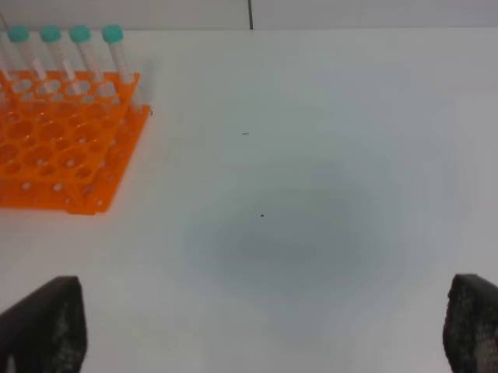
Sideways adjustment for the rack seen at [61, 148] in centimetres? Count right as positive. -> -19.2
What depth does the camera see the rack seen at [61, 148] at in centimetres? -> 47.9
